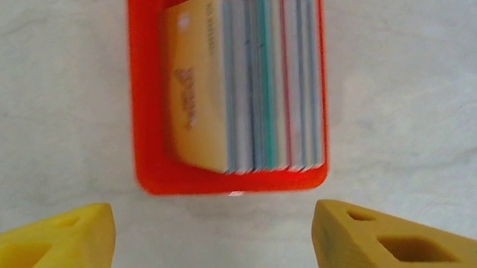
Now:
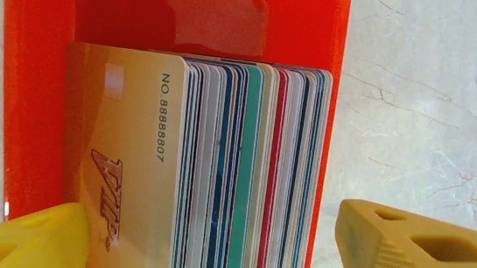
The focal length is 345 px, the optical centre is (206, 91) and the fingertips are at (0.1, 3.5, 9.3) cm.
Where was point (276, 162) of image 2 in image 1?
[286, 51]
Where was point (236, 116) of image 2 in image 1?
[255, 24]
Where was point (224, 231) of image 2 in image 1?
[258, 100]
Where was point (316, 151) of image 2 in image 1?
[313, 42]
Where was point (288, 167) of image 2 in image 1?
[295, 54]
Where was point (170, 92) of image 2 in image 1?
[212, 13]
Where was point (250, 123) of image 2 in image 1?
[264, 28]
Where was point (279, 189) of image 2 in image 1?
[291, 68]
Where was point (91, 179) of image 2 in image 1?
[176, 89]
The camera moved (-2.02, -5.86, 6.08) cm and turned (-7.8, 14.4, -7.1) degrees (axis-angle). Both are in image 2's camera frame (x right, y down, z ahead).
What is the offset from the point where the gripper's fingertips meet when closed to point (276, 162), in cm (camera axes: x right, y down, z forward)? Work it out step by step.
Match in image 1: (286, 51)
Lens distortion: small
With the camera's turn undone = (286, 51) rotated by (7.8, -14.4, 7.1) degrees = (206, 9)
Disparity in y = 9 - 162 = -153 px
Pixels from centre = 9 - 91 = -82 px
Depth = (focal length · move down - pixels from centre · move ahead) / disparity = (345 · (-5.86) - (-82) · 6.08) / (-153) = (-2021.7 - (-498.56)) / (-153) = -1523.14 / (-153) = 10.0 cm
Right of the camera = (x - centre x) · depth / focal length = (276 - 206) · 10.0 / 345 = 2.0 cm
Down from the camera = (y - centre y) · depth / focal length = (162 - 91) · 10.0 / 345 = 2.1 cm
From the fingertips = (right, down, depth) - fingertips = (2.0, 2.1, 10.0) - (0.1, 3.5, 9.3) = (1.9, -1.4, 0.7) cm
Between the fingers? maybe
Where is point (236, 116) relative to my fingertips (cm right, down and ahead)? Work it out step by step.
Match in image 1: (255, 24)
Lens distortion: small
With the camera's turn undone = (255, 24) rotated by (7.8, -14.4, 7.1) degrees = (179, -24)
Disparity in y = -24 - 116 = -140 px
Pixels from centre = -24 - 91 = -115 px
Depth = (focal length · move down - pixels from centre · move ahead) / disparity = (345 · (-5.86) - (-115) · 6.08) / (-140) = (-2021.7 - (-699.2)) / (-140) = -1322.5 / (-140) = 9.4 cm
Right of the camera = (x - centre x) · depth / focal length = (236 - 206) · 9.4 / 345 = 0.8 cm
Down from the camera = (y - centre y) · depth / focal length = (116 - 91) · 9.4 / 345 = 0.7 cm
From the fingertips = (right, down, depth) - fingertips = (0.8, 0.7, 9.4) - (0.1, 3.5, 9.3) = (0.7, -2.8, 0.1) cm
Between the fingers? no
